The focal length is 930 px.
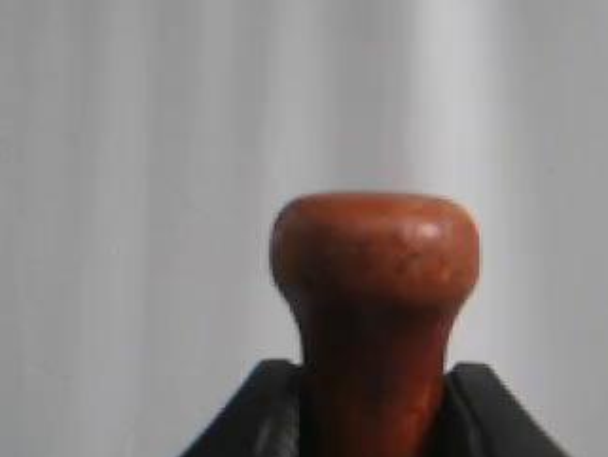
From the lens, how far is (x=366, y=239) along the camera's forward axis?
0.10m

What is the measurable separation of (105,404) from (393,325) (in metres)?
0.81

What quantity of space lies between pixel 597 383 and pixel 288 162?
285 mm

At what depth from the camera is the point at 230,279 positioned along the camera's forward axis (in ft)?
2.44

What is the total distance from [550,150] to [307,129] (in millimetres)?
199

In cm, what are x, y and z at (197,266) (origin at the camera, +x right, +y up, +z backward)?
(-8.7, -3.1, -77.7)

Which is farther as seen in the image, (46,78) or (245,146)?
(46,78)

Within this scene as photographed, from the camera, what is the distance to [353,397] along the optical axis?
0.10 meters

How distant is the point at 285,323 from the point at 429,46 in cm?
23.1

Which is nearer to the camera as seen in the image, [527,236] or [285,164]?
[527,236]

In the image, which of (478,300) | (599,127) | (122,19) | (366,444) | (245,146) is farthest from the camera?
(122,19)

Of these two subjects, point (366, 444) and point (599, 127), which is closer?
point (366, 444)

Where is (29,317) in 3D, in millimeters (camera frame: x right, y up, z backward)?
(-279, -91, -976)

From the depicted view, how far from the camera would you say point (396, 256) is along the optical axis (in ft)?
0.33

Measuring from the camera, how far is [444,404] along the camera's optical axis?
4.09 inches

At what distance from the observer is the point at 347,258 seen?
101mm

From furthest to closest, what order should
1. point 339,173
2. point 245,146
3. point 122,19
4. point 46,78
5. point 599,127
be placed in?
1. point 46,78
2. point 122,19
3. point 245,146
4. point 339,173
5. point 599,127

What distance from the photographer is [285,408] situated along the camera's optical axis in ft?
0.34

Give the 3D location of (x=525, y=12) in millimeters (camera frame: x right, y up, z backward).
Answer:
(135, 132, -562)

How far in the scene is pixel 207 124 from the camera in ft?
2.54

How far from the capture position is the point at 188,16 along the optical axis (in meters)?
0.80

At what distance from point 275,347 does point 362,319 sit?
60.6 cm

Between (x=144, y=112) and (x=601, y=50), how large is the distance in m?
0.44
